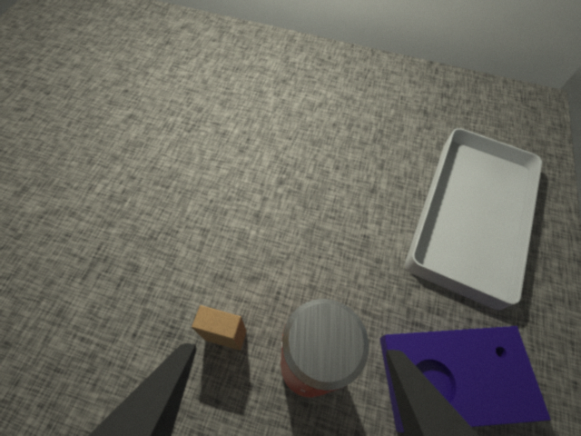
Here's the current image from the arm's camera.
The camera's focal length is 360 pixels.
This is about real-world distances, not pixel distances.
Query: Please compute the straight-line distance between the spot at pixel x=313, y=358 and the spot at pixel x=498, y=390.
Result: 8.1 inches.
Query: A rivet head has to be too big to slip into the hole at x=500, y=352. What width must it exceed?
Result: 0.4 inches.
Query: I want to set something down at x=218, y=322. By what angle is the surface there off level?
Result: 0 deg.
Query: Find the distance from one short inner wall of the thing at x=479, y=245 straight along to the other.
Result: 7.8 inches.
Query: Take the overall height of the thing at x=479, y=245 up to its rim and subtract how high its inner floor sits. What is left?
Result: 0.9 inches.
